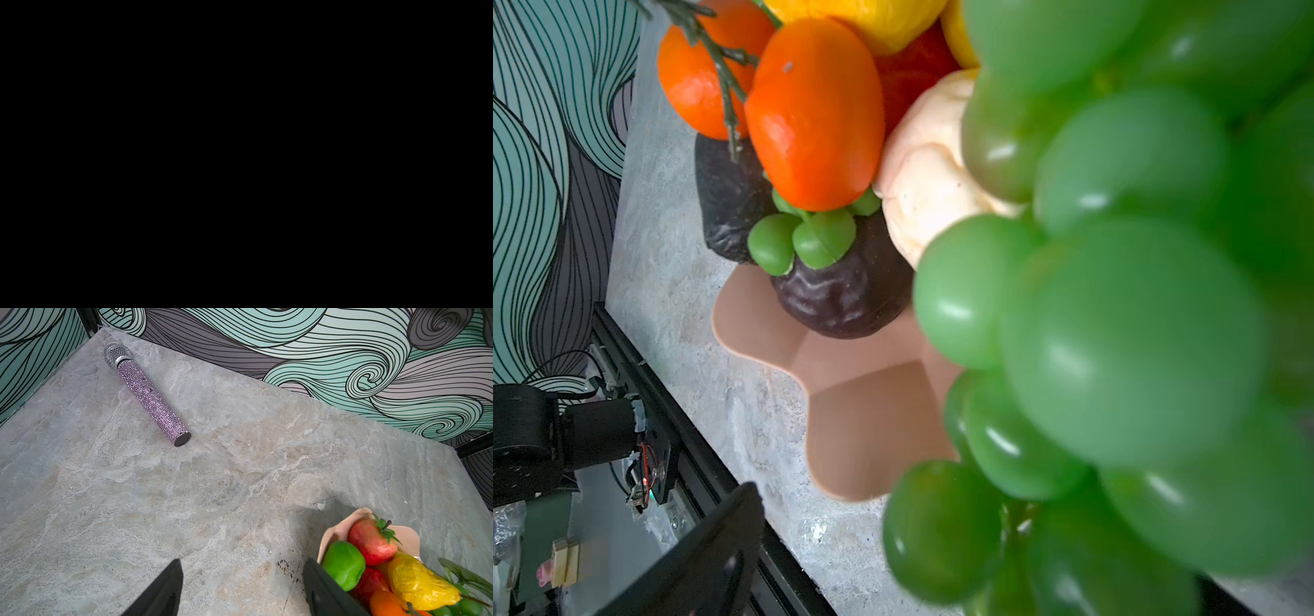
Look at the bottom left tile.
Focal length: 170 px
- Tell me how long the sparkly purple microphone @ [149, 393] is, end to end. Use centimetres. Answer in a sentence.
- Measured along its longest side, the sparkly purple microphone @ [149, 393] is about 23 centimetres.
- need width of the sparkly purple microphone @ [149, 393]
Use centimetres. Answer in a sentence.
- To fit around the sparkly purple microphone @ [149, 393], the fingers should spread 4 centimetres.
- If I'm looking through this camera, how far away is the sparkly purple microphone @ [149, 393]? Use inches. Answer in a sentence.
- From the lens, the sparkly purple microphone @ [149, 393] is about 12 inches away.
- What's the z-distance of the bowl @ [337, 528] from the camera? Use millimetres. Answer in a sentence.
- In camera coordinates, the bowl @ [337, 528] has a depth of 277 millimetres.
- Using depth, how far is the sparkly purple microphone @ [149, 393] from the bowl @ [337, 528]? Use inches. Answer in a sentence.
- The sparkly purple microphone @ [149, 393] and the bowl @ [337, 528] sit about 15 inches from each other.
